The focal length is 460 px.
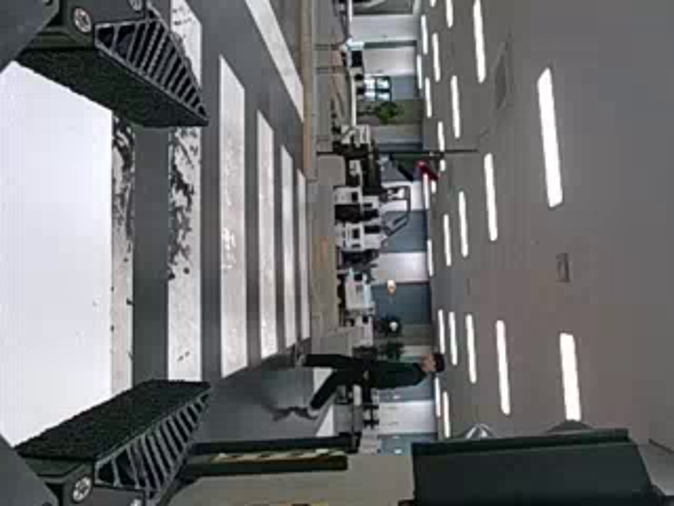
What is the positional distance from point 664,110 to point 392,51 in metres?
10.26

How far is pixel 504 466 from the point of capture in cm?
138.9

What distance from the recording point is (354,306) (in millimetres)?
9337

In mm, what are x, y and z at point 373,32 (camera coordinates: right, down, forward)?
(960, -5640, 11610)

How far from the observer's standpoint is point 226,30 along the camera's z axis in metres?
3.48

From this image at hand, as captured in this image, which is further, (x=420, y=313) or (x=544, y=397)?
(x=420, y=313)

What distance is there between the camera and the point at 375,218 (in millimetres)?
9997

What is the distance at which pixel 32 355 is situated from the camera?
489 millimetres

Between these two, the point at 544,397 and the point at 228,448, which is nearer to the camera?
the point at 228,448

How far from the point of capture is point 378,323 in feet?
39.71

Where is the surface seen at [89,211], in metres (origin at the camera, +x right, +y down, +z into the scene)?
(-0.302, -0.050, 0.588)

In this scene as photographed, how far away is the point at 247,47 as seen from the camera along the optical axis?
4.00 m

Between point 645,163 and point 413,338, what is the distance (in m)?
9.73

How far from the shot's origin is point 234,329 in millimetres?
3363

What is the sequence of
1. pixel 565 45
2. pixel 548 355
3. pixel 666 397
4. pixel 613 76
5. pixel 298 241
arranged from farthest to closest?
pixel 298 241 > pixel 548 355 > pixel 565 45 > pixel 613 76 > pixel 666 397

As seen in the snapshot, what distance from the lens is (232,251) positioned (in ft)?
11.16

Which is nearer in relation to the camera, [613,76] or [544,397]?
[613,76]

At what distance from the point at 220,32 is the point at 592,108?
2.79m

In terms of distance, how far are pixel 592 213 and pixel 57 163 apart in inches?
141.49

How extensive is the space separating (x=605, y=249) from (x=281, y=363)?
3.16m

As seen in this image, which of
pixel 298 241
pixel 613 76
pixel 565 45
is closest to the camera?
pixel 613 76

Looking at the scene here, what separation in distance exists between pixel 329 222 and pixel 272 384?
4233 millimetres

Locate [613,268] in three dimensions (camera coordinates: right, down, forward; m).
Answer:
(1.944, 0.112, 3.038)
